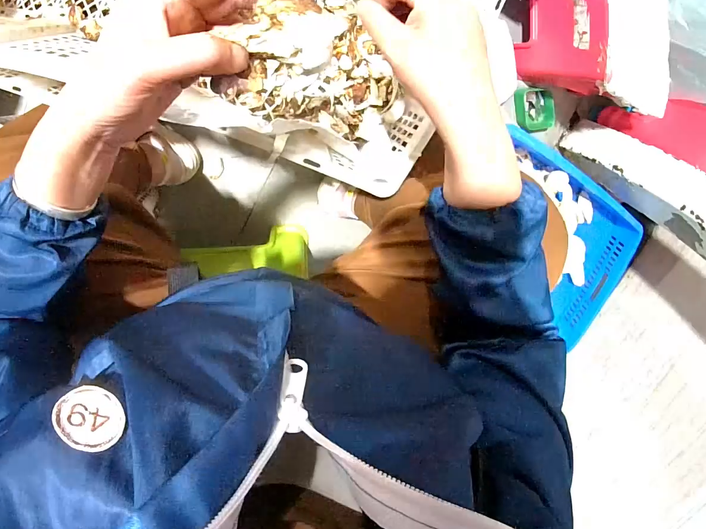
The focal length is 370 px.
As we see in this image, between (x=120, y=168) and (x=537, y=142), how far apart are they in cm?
63.6

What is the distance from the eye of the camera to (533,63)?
676 millimetres

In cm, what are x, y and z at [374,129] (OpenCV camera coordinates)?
(3.5, -19.2, 49.9)

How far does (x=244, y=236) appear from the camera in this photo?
80.4cm

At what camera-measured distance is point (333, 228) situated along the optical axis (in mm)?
836

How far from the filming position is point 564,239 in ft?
1.197

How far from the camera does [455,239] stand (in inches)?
10.34

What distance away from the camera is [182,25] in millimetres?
162

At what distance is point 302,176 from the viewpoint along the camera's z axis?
0.763 m

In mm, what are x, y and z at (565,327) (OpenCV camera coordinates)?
(607, 161, 898)

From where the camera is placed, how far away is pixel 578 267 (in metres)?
0.790

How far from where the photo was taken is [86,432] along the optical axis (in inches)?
3.98

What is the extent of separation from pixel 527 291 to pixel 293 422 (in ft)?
0.714

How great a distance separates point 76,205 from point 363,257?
32.1 cm

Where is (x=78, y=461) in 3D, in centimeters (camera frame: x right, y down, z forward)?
(-9.9, 7.2, 9.2)
